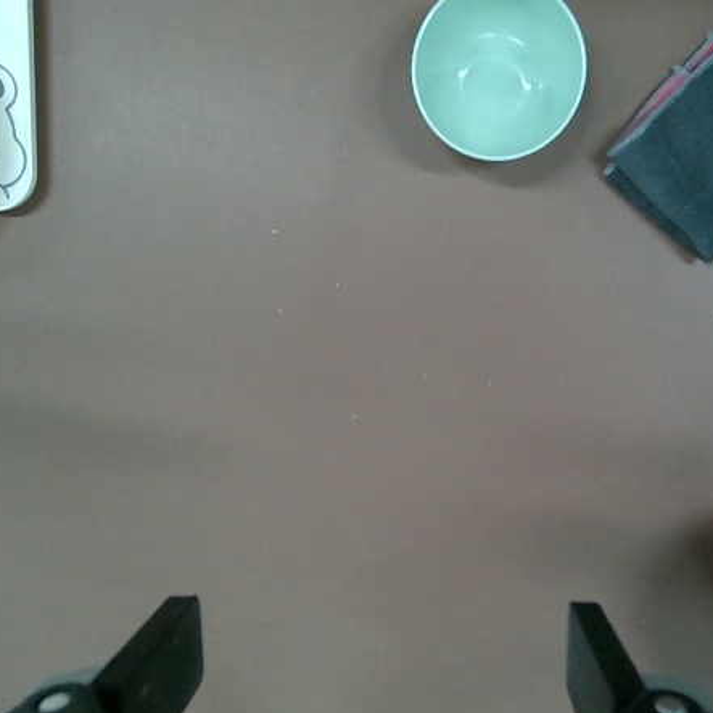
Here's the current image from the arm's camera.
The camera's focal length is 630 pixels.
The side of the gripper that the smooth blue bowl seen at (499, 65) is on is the right.
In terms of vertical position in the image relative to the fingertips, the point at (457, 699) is further down.
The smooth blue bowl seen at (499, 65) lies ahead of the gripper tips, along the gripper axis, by 332 mm.
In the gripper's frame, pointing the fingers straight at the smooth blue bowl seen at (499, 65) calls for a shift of 66 mm to the right and 266 mm up.
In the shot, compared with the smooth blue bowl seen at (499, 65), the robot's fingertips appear lower.
